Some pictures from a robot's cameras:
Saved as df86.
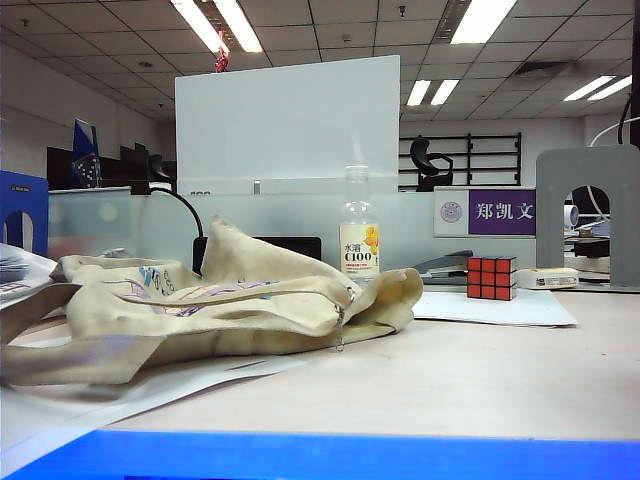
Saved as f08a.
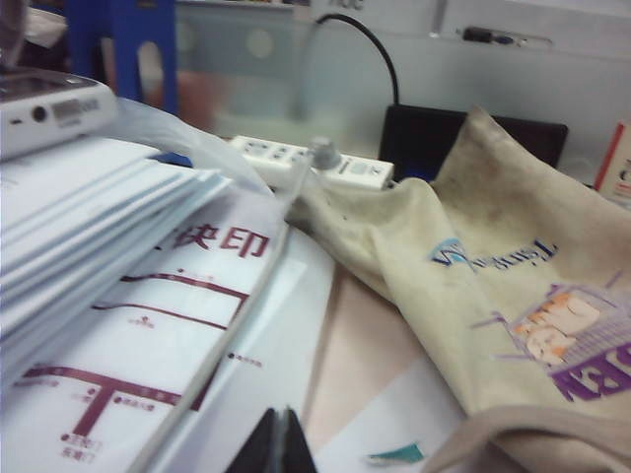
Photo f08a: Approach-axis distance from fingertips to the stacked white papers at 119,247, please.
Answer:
approx. 0.19 meters
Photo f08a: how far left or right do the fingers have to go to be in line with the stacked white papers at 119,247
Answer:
left 0.13 meters
